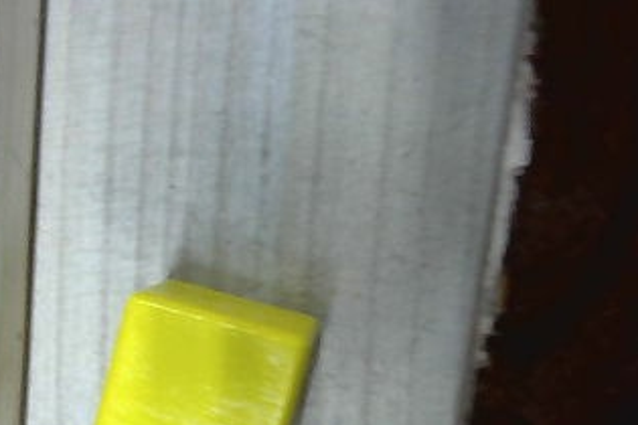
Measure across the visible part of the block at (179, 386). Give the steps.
Actual span: about 4.8 cm
Endpoints: (111, 368), (291, 416)
Span in pixels = sqrt((291 - 111)^2 + (416 - 368)^2) = 186 px
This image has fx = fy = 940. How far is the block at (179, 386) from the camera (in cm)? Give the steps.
Depth = focal length * actual span / span in pixels = 940 * 4.8 / 186 = 24.3 cm
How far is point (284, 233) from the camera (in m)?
0.284
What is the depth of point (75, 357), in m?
0.295
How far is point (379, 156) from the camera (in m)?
0.278
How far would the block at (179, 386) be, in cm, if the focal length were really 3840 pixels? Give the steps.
Depth = focal length * actual span / span in pixels = 3840 * 4.8 / 186 = 99.1 cm
